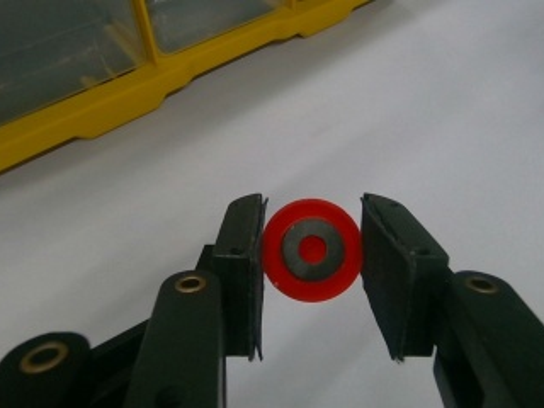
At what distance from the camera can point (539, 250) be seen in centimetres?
20.7

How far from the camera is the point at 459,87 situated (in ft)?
0.934

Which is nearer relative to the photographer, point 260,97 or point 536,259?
point 536,259

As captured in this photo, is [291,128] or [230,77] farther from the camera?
[230,77]

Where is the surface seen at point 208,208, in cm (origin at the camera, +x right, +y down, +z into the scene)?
(-3.6, 0.2, 21.2)

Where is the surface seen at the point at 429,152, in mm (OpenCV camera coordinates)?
(105, -35, 245)

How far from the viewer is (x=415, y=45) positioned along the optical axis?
314 millimetres

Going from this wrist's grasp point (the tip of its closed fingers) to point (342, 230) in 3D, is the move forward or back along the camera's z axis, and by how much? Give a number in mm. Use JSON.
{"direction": "back", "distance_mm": 20}

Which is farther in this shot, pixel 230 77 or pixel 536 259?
pixel 230 77

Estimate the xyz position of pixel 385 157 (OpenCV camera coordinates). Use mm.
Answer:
(74, -31, 241)

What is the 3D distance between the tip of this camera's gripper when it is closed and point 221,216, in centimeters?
10.3

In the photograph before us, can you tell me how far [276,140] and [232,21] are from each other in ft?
0.323

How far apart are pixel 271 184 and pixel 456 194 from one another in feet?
0.376

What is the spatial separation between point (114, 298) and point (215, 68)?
184 millimetres

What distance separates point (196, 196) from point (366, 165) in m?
0.108

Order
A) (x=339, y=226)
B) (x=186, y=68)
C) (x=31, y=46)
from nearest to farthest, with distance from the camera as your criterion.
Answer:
(x=339, y=226) → (x=31, y=46) → (x=186, y=68)

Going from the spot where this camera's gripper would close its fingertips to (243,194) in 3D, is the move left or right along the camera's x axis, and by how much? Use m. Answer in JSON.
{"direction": "left", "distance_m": 0.027}

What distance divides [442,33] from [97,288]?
0.341 m

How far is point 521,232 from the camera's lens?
0.214 meters

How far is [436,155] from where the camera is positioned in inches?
9.60

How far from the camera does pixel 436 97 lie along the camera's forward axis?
0.907 ft

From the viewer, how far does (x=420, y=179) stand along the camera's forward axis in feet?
0.761

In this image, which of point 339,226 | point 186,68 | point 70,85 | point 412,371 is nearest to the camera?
point 339,226

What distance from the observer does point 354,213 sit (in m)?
0.215

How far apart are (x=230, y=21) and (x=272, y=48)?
4.7 centimetres

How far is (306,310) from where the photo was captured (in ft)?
0.597

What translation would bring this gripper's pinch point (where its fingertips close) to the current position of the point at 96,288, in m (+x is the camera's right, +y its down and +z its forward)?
(-0.097, 0.034, 0.069)
